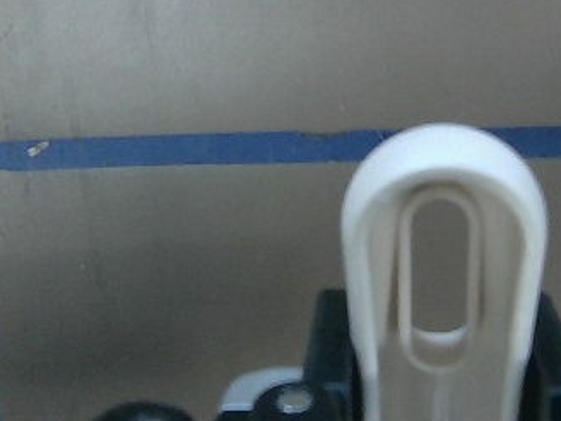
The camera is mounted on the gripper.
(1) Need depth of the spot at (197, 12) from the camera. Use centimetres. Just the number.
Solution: 24.0
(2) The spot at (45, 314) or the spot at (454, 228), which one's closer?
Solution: spot at (454, 228)
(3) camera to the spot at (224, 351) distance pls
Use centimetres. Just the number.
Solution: 26.8
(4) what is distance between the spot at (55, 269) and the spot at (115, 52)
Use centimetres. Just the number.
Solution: 7.6
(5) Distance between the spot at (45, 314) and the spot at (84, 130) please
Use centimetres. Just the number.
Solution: 6.5
